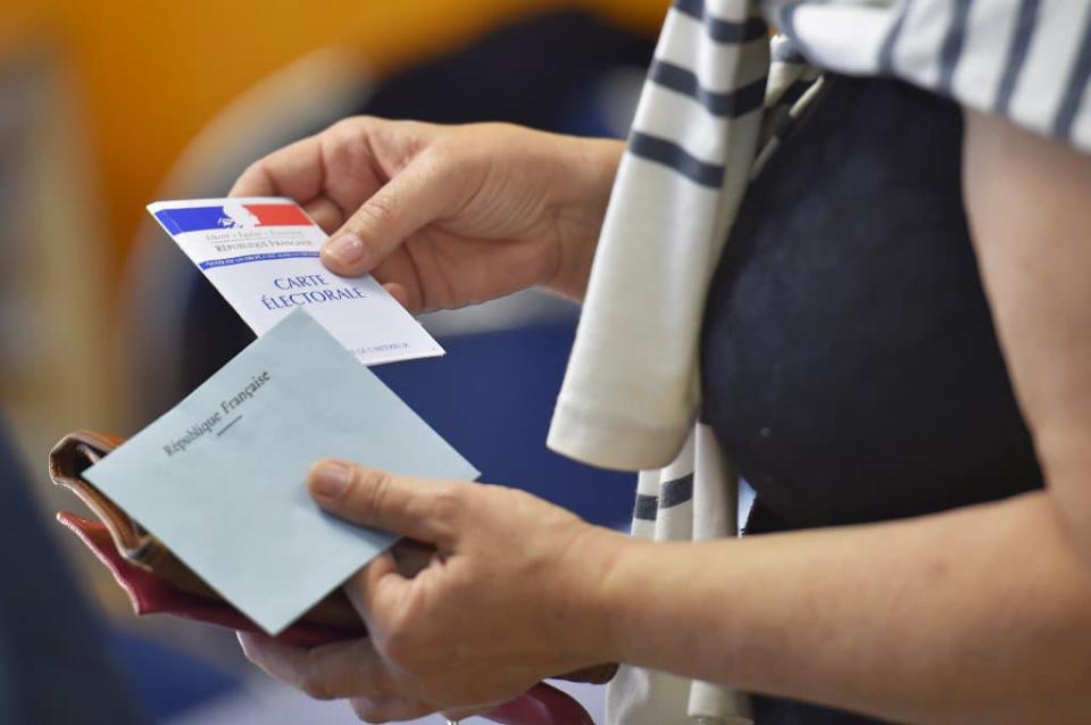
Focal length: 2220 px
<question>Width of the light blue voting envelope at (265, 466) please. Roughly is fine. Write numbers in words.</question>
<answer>Thirteen centimetres</answer>
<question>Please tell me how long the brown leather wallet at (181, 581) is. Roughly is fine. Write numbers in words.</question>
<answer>Twenty-eight centimetres</answer>
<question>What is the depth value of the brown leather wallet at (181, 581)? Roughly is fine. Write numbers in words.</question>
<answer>One hundred four centimetres</answer>
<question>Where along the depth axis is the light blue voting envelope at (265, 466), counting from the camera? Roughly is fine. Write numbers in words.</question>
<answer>One hundred six centimetres</answer>
